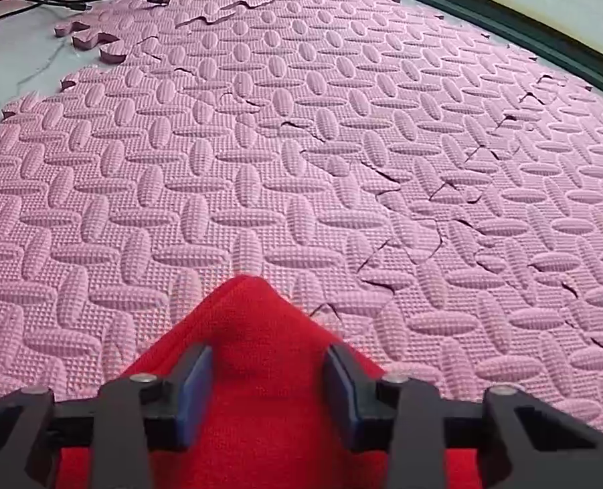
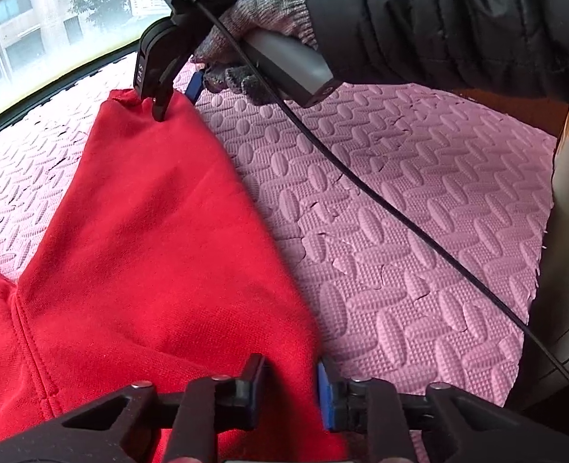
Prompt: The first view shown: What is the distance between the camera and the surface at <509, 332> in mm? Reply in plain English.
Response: It's 222 mm away.

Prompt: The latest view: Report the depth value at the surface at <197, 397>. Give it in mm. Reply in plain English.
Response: I'd say 87 mm.

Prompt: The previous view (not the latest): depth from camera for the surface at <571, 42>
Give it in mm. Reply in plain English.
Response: 464 mm, roughly.

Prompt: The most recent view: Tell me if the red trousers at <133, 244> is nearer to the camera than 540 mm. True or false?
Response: true

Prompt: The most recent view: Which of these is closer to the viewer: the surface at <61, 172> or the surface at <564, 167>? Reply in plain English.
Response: Looks like the surface at <564, 167>.

